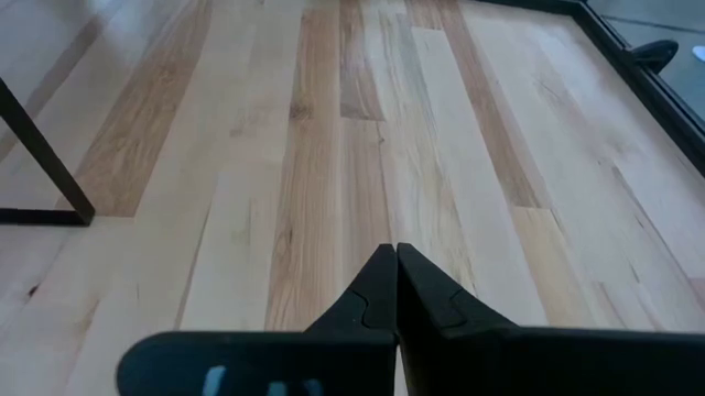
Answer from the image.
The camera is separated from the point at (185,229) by 23 cm.
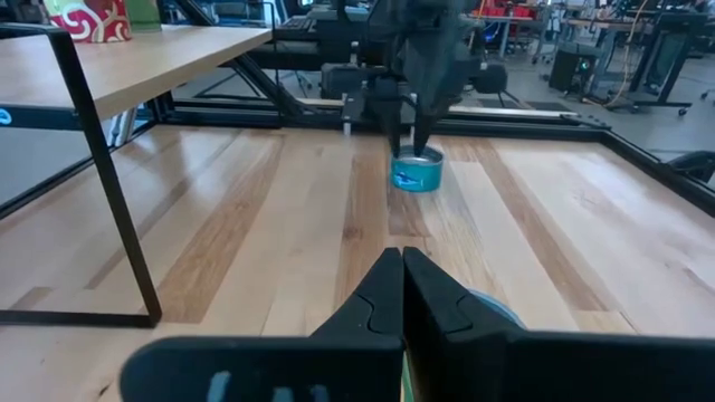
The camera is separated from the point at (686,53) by 379 cm.
